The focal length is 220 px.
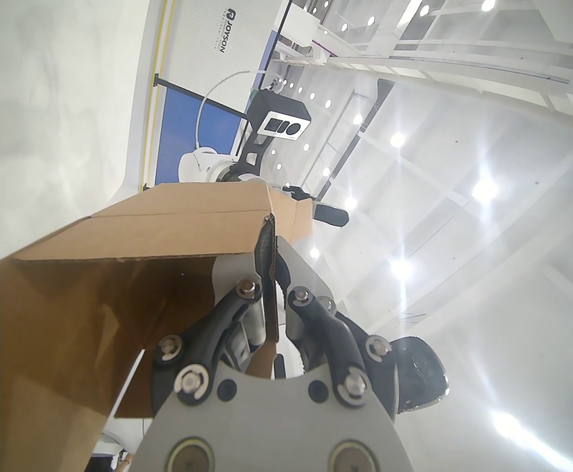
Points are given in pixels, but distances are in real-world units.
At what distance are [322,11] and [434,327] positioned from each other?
7.759 metres

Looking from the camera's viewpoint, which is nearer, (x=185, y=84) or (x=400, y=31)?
(x=185, y=84)

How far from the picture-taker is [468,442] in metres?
2.800

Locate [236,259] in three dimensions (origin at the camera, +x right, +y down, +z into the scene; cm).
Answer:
(-1.7, 0.9, 9.5)

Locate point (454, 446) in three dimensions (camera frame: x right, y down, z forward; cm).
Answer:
(281.3, 322.0, 291.3)

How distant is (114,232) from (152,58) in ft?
9.890

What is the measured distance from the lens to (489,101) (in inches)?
131.47

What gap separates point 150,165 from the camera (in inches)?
115.25

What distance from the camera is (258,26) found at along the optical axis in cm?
208.1

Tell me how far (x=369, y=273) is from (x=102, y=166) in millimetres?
5318

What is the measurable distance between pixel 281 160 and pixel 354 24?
12.975ft

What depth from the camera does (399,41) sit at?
4.129m

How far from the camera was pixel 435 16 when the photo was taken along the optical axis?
3.430m

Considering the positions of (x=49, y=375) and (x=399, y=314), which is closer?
(x=49, y=375)

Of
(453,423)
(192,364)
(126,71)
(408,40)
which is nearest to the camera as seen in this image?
(192,364)

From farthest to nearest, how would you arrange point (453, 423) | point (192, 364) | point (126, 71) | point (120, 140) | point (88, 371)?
point (453, 423) > point (120, 140) > point (126, 71) > point (88, 371) > point (192, 364)

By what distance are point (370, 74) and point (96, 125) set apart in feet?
21.573

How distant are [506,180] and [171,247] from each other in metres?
4.997

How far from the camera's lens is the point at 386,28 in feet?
13.534

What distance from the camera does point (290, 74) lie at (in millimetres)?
7019

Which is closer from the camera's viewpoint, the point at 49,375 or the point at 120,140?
the point at 49,375

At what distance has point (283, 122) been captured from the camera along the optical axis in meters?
0.229

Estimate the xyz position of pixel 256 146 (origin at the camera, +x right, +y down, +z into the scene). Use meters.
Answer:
(-0.023, -0.125, 0.284)
